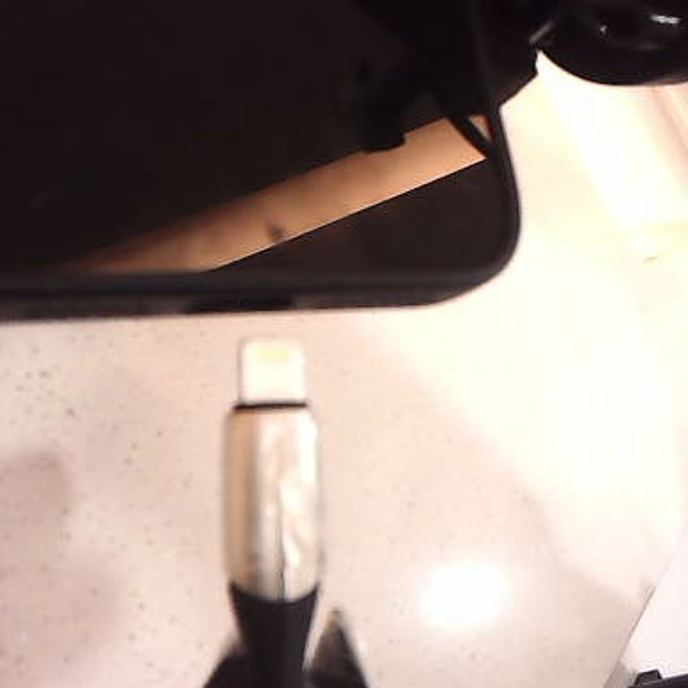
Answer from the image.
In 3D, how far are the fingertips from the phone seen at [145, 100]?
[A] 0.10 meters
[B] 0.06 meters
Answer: B
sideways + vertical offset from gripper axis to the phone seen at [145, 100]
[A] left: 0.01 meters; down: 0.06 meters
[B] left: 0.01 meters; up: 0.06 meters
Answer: B
